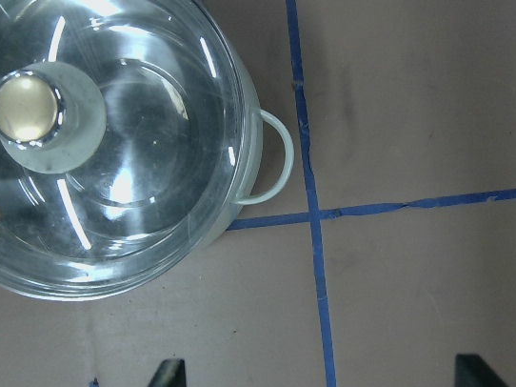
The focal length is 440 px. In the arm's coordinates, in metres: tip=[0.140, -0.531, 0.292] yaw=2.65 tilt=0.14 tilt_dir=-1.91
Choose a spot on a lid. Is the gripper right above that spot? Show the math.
Lid: pixel (152, 91)
Going straight down, the gripper lands at: (304, 269)
Offset right in the picture ≈ -0.118 m
Offset up in the picture ≈ 0.157 m
Picture right, in the arm's axes = (cos(yaw), sin(yaw)) = (cos(2.65), sin(2.65)) = (-0.882, 0.472)
Picture up, in the arm's axes = (-sin(yaw), cos(yaw)) = (-0.472, -0.882)
Move = offset right * picture right + offset up * picture up = -0.118 * (-0.882, 0.472) + 0.157 * (-0.472, -0.882) = (0.030, -0.194) m
New position = tip + move = (0.140, -0.531) + (0.030, -0.194) = (0.170, -0.725) m
Length of the move = sqrt(0.030^2 + (-0.194)^2) = 0.196 m
Lined up (within 0.02 m)? 0.196 >= 0.02, so no
